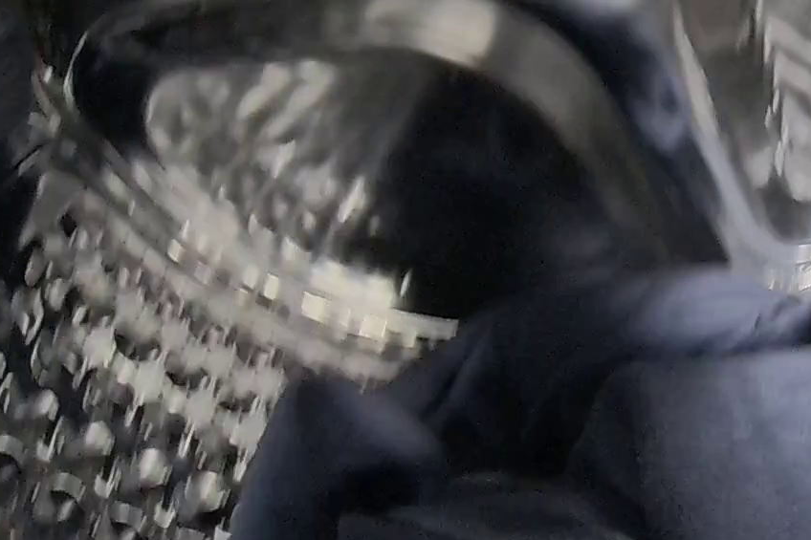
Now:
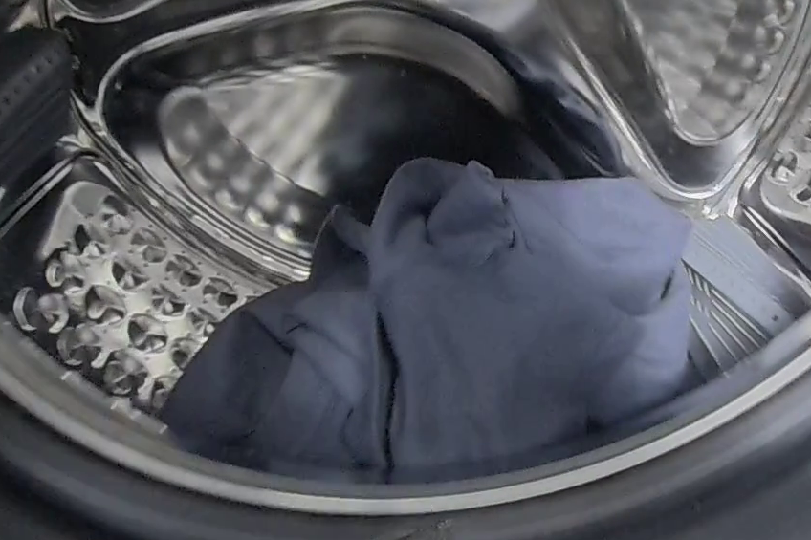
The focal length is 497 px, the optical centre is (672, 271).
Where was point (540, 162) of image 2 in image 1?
[614, 201]
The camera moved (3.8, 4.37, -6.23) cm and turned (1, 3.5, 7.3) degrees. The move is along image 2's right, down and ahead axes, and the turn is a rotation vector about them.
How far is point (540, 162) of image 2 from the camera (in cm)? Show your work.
In image 1: (614, 201)
Lens distortion: small
Corrected for the turn = (614, 201) rotated by (-1, -3.5, -7.3) degrees = (575, 219)
Disparity in y = 219 − 162 = 57 px
Pixels from centre = 219 − 271 = -52 px
Depth = (focal length × move down − pixels from centre × move ahead) / disparity = (497 × 4.37 − (-52) × (-6.23)) / 57 = (2171.89 − 323.96) / 57 = 1847.93 / 57 = 32.4 cm
